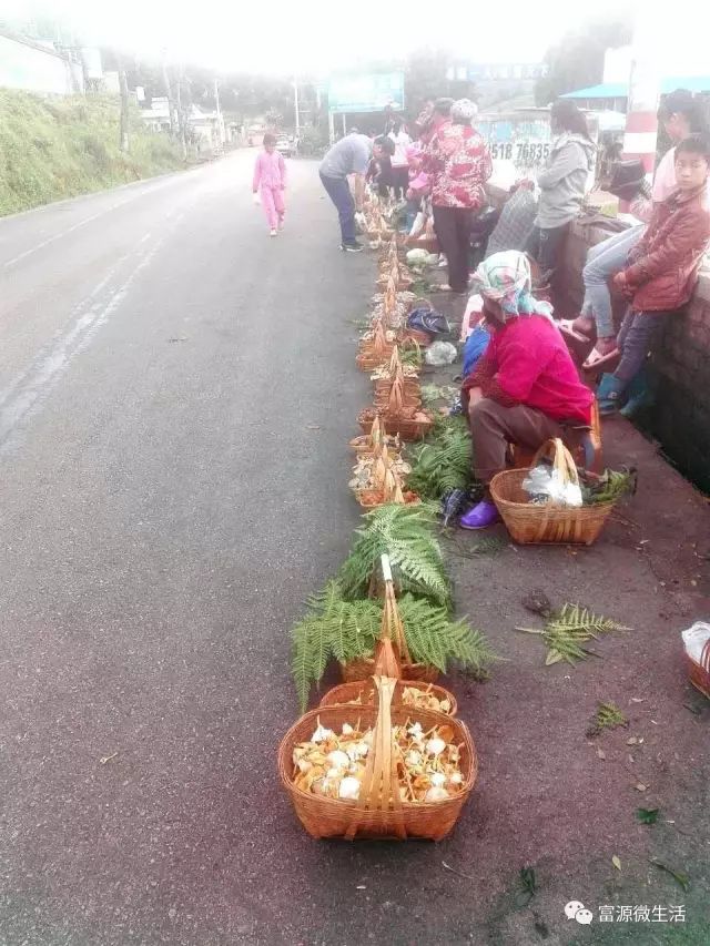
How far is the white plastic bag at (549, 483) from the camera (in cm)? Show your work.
Edge pixels: (522, 481), (581, 488)
True size ≈ 31.9 cm
Size in pixels = √((581 - 522)² + (488 - 481)²) = 59 px
Focal length ≈ 770 px
Distance from the camera = focal length × true size / size in pixels = 770 × 31.9 / 59 = 416.3 cm
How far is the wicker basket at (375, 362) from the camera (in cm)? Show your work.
Edge pixels: (356, 364), (390, 361)
True size ≈ 30.3 cm
Size in pixels = √((390 - 356)² + (364 - 361)²) = 34 px
Distance from the camera = focal length × true size / size in pixels = 770 × 30.3 / 34 = 686.2 cm
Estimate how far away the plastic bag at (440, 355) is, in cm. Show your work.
Edge pixels: (424, 353), (457, 353)
True size ≈ 30.3 cm
Size in pixels = 457 - 424 = 33 px
Distance from the camera = focal length × true size / size in pixels = 770 × 30.3 / 33 = 707.0 cm
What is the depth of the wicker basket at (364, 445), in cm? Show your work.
Edge pixels: (349, 449), (401, 444)
True size ≈ 34.4 cm
Size in pixels = √((401 - 349)² + (449 - 444)²) = 52 px
Distance from the camera = focal length × true size / size in pixels = 770 × 34.4 / 52 = 509.4 cm
